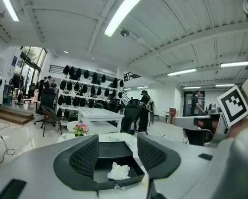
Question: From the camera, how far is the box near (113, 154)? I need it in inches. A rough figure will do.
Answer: About 13 inches from the camera.

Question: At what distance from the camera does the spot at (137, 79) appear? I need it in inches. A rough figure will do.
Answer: About 203 inches from the camera.

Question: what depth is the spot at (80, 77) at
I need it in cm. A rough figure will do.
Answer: It's about 199 centimeters away.

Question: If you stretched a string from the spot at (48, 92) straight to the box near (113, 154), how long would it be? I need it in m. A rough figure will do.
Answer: Close to 2.77 meters.

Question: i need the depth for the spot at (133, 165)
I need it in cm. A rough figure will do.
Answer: It's roughly 30 centimeters from the lens.

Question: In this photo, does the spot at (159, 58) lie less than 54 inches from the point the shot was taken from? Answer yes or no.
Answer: no

